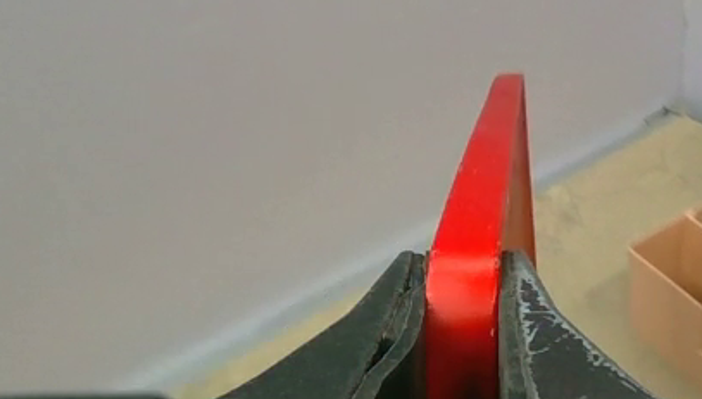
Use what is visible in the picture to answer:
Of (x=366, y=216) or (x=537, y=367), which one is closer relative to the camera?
(x=537, y=367)

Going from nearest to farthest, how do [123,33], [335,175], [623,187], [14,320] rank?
1. [123,33]
2. [14,320]
3. [335,175]
4. [623,187]

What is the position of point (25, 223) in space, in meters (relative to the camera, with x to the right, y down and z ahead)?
(-0.223, 0.015, 0.578)

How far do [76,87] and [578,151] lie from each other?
1.671ft

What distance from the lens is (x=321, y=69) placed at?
2.030 ft

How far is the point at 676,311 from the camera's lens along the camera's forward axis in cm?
51.8

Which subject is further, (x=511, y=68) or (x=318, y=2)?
(x=511, y=68)

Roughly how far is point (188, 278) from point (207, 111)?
0.491 ft

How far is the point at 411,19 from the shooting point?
631mm

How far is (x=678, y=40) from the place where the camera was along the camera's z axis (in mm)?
800

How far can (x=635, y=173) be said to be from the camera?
0.751 m

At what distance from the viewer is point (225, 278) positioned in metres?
0.677

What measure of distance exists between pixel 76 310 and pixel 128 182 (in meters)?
0.112

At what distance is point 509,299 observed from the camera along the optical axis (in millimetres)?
111

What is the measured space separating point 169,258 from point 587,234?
1.221 feet

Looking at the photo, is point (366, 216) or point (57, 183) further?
point (366, 216)

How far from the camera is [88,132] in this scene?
22.19 inches

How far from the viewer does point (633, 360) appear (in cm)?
57.0

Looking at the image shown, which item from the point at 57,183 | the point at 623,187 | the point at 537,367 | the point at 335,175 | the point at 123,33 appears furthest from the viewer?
the point at 623,187

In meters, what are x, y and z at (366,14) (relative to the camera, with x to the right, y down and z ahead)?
(0.014, -0.151, 0.610)

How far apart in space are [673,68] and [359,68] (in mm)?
417

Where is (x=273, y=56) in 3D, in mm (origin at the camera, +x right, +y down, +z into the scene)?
(-57, -112, 593)

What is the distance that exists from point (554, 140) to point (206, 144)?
0.374 meters
